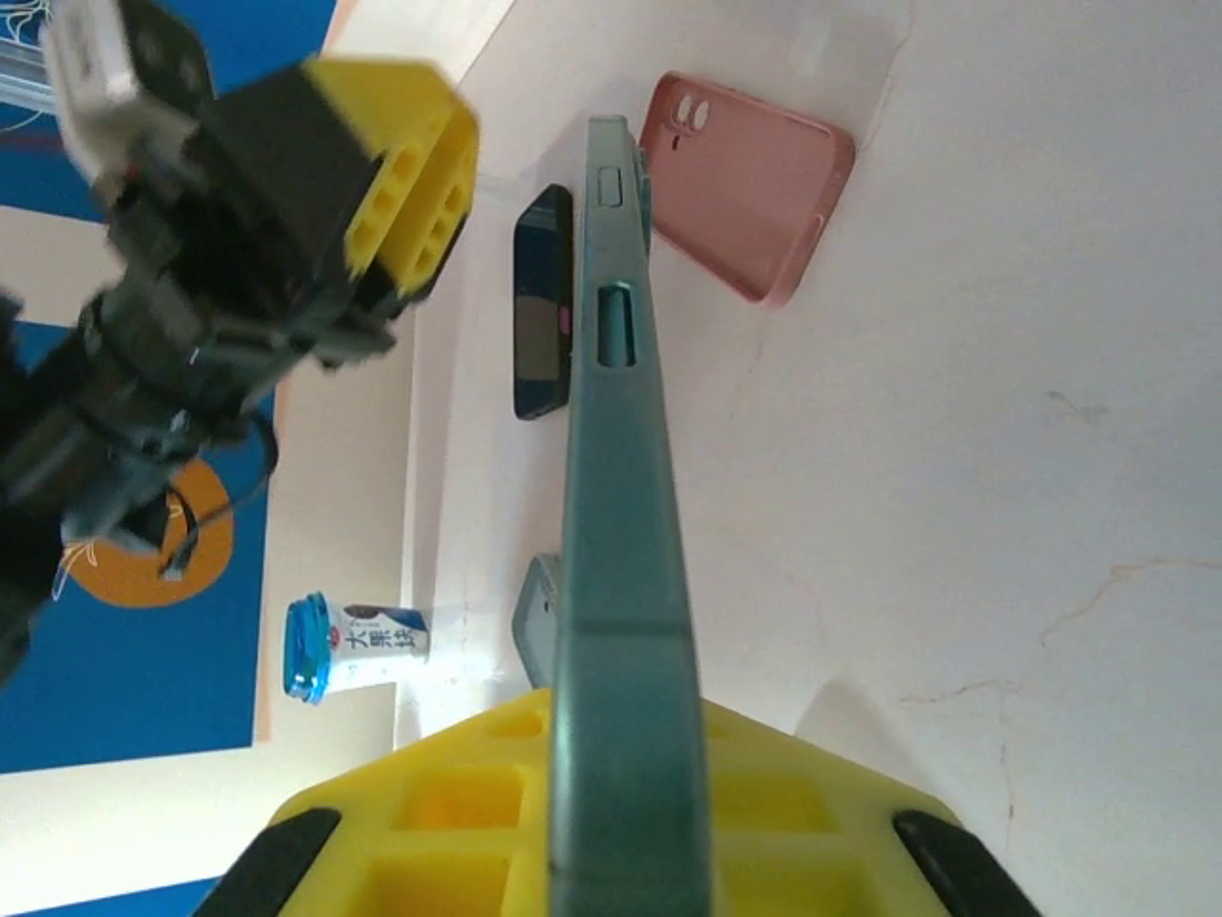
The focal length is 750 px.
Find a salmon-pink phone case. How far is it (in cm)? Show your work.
Location: (749, 172)
Opposite edges: (701, 263), (764, 101)
Span in the image = sqrt((764 - 701)**2 + (263 - 101)**2) = 174 px
Physical span ~ 7.5 cm
Distance = focal length * physical span / span in the image = 750 * 7.5 / 174 = 32.3 cm
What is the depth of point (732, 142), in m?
0.346
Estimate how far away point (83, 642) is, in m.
0.702
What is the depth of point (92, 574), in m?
0.712
